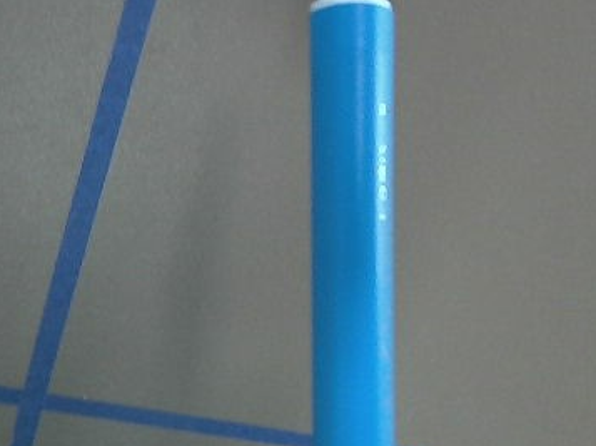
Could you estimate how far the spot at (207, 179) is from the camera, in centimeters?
30.3 cm
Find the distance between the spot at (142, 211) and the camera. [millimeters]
305 mm
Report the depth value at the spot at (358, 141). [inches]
4.9 in
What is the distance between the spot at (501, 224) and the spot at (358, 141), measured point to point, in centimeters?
22.4 cm
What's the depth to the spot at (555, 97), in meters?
0.309 m
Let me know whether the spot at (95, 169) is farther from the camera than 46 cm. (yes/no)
No
